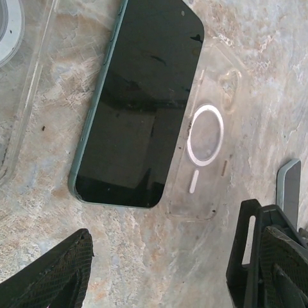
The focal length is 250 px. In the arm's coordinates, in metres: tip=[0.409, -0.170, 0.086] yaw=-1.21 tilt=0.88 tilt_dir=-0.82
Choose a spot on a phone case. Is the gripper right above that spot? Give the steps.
Phone case: at (209, 137)
Going straight down, the gripper lands at: (83, 199)
Gap right in the picture ≈ 0.130 m
Gap up in the picture ≈ 0.022 m
Picture right, in the arm's axes = (cos(yaw), sin(yaw)) = (cos(-1.21), sin(-1.21)) = (0.353, -0.936)
Picture up, in the arm's axes = (-sin(yaw), cos(yaw)) = (0.936, 0.353)
Move = gap right × picture right + gap up × picture up = 0.130 × (0.353, -0.936) + 0.022 × (0.936, 0.353) = (0.066, -0.114) m
New position = tip + move = (0.409, -0.170) + (0.066, -0.114) = (0.475, -0.284) m
Distance to move = √(0.066² + (-0.114)²) = 0.132 m
Lined up (within 0.02 m)? 0.132 ≥ 0.02, so no
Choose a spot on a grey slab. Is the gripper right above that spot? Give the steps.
Grey slab: at (289, 186)
Going straight down, the gripper lands at: (83, 199)
Gap right in the picture ≈ 0.328 m
Gap up in the picture ≈ -0.069 m (measured in the arm's xy plane; from this camera angle, the point appears above the landing spot)
Picture right, in the arm's axes = (cos(yaw), sin(yaw)) = (cos(-1.21), sin(-1.21)) = (0.353, -0.936)
Picture up, in the arm's axes = (-sin(yaw), cos(yaw)) = (0.936, 0.353)
Move = gap right × picture right + gap up × picture up = 0.328 × (0.353, -0.936) + (-0.069) × (0.936, 0.353) = (0.051, -0.331) m
New position = tip + move = (0.409, -0.170) + (0.051, -0.331) = (0.460, -0.501) m
Distance to move = √(0.051² + (-0.331)²) = 0.335 m
Lined up (within 0.02 m)? 0.335 ≥ 0.02, so no
